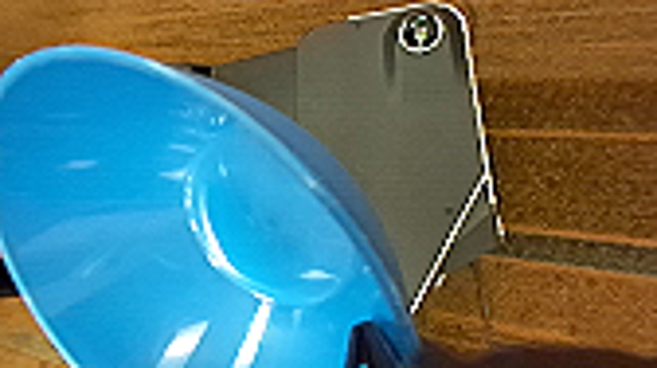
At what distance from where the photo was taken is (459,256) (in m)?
0.44

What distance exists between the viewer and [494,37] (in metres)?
0.65

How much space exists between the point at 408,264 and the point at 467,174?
128mm

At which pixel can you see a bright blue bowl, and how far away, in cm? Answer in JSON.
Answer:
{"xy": [185, 225], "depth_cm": 18.9}

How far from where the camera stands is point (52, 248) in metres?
0.17

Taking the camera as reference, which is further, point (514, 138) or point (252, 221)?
point (514, 138)

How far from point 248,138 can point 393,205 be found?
0.31m

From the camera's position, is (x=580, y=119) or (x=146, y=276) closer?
(x=146, y=276)

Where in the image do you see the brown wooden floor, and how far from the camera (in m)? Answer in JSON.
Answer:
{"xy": [576, 138], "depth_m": 0.637}

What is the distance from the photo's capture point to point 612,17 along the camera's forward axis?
593 millimetres

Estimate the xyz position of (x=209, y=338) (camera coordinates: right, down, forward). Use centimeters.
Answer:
(-6.2, 8.1, 18.5)

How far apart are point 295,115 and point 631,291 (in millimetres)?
656

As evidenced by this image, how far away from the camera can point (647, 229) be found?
23.88 inches

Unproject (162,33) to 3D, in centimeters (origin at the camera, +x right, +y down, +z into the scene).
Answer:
(-43.7, -39.9, 93.2)

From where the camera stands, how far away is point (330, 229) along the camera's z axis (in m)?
0.16

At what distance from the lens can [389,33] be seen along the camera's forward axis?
464mm

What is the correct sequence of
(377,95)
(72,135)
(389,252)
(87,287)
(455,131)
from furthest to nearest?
(377,95) > (455,131) > (87,287) > (72,135) > (389,252)

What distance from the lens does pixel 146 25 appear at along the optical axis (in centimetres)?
94.7

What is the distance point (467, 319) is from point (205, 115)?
707 millimetres
